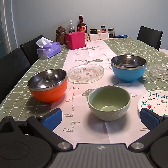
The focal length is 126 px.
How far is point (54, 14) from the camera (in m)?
1.104
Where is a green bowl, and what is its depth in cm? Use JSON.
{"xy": [109, 102], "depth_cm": 32.4}
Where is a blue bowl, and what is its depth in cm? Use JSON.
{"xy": [128, 68], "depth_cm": 38.6}
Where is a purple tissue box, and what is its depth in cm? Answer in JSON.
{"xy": [48, 49], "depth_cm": 75.3}
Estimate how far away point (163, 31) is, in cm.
133.2
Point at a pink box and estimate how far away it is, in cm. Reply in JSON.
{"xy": [75, 39], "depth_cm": 88.8}
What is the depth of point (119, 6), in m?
1.157
